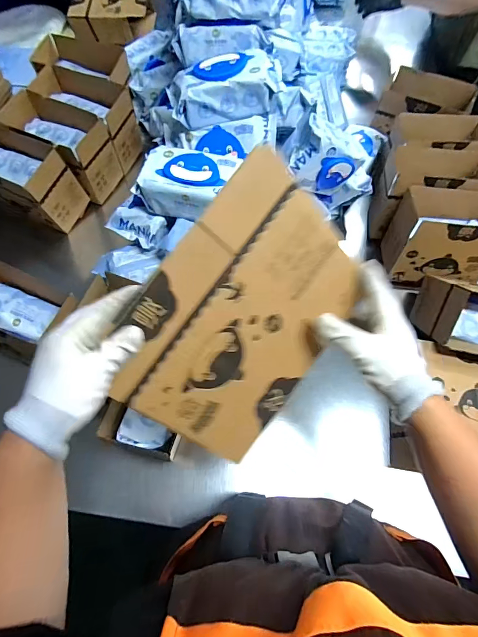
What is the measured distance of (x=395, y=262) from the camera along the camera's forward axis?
749 millimetres

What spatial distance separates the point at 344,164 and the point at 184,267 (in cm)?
47.4

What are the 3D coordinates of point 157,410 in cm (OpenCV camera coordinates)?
(-8.4, 9.5, 37.9)

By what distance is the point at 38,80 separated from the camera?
2.651ft

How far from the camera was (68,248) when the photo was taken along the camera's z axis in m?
0.828

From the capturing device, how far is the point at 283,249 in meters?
0.384

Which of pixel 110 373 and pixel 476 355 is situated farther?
pixel 476 355

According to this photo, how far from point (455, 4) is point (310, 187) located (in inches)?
28.33

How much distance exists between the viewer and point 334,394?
68.1 centimetres

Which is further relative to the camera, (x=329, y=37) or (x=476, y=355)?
(x=329, y=37)

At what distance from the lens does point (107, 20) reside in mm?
1028

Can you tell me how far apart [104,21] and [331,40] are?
63.4 centimetres

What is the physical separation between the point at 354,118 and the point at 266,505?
1.212m

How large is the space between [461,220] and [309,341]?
0.516 meters

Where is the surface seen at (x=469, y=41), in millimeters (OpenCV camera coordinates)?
(668, -801, 1058)

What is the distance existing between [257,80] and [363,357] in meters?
0.521

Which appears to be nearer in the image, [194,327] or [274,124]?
[194,327]

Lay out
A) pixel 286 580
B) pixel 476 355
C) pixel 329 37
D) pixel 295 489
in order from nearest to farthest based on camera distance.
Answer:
1. pixel 286 580
2. pixel 476 355
3. pixel 295 489
4. pixel 329 37

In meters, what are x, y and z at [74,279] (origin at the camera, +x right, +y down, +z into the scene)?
(-0.387, -0.091, 0.859)

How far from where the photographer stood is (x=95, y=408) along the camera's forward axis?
0.314 metres

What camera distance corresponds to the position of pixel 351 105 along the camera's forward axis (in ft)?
3.901

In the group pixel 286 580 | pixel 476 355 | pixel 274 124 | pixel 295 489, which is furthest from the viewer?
pixel 295 489

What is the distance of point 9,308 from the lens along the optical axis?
2.004 feet
